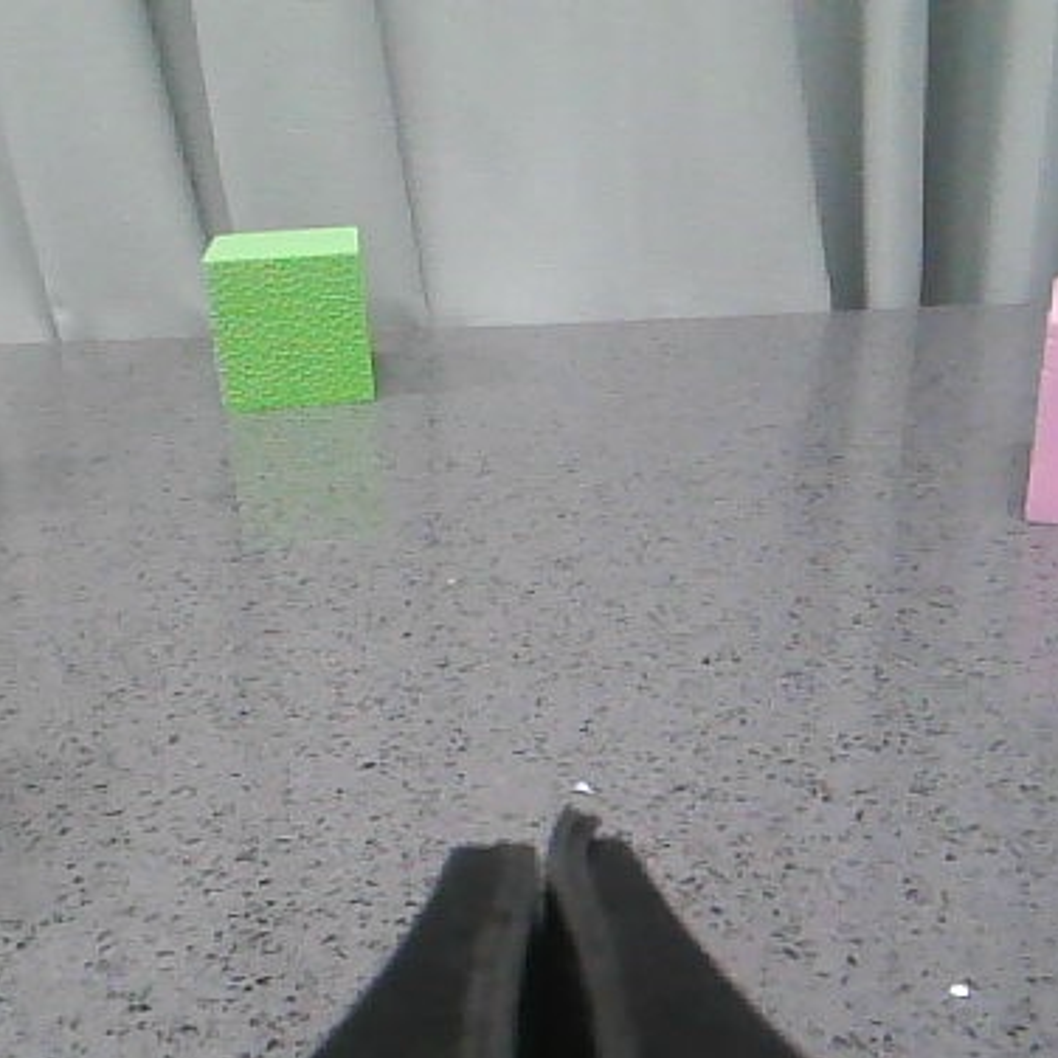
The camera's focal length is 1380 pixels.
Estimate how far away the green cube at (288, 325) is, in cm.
56.0
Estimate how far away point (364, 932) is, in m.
0.25
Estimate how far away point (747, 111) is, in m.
0.64
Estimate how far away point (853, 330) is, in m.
0.64
